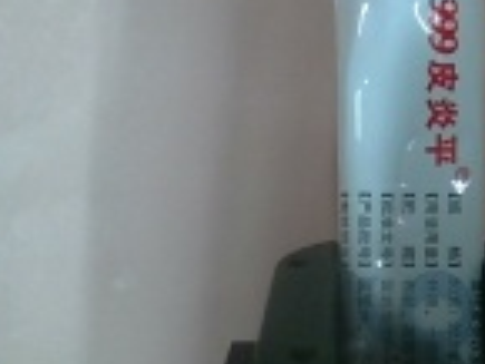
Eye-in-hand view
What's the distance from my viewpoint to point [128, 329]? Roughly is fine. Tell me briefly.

About 15 centimeters from the camera.

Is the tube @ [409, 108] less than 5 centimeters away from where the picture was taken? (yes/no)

No

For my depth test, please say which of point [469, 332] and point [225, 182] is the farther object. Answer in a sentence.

It's point [225, 182].

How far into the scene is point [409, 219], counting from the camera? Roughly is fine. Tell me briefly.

Close to 10 centimeters.

